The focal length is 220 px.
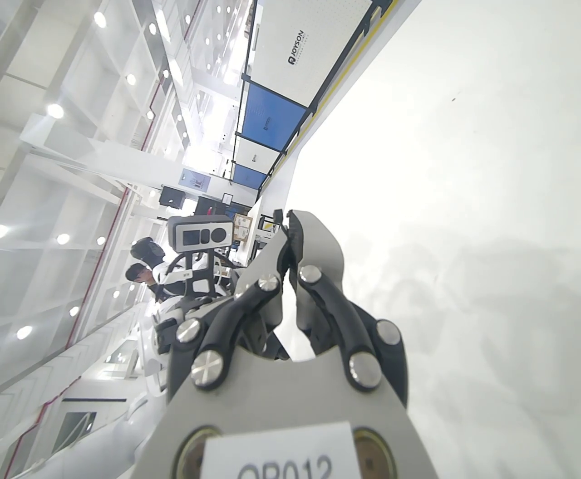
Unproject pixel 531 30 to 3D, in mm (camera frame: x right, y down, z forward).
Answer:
(185, -154, 158)

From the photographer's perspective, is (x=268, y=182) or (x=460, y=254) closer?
(x=460, y=254)

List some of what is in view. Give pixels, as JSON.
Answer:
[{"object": "thin black plastic zip tie", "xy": [277, 216]}]

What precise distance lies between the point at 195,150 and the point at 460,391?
7.125 meters

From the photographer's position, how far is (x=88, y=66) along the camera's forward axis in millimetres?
4202

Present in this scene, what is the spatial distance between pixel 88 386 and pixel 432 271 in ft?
28.535

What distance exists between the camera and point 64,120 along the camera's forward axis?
4065 millimetres

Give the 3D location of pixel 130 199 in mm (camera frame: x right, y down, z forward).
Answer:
(-4994, -855, 6143)

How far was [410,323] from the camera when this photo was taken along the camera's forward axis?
0.612 feet

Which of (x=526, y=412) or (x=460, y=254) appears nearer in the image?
(x=526, y=412)

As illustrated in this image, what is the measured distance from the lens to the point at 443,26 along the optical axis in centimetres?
24.6

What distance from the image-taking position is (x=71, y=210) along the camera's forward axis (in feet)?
16.635

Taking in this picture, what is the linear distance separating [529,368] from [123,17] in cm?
753.1

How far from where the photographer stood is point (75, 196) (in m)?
5.059

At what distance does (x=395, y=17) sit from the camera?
1.516 metres

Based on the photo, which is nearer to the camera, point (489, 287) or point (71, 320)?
point (489, 287)

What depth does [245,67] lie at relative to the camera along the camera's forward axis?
8.263ft

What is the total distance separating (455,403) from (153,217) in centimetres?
770.8
